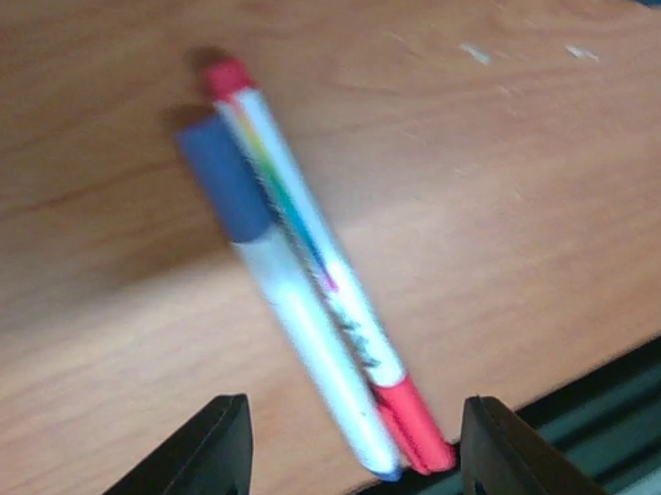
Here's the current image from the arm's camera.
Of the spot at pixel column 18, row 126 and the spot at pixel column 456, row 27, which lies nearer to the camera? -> spot at pixel column 18, row 126
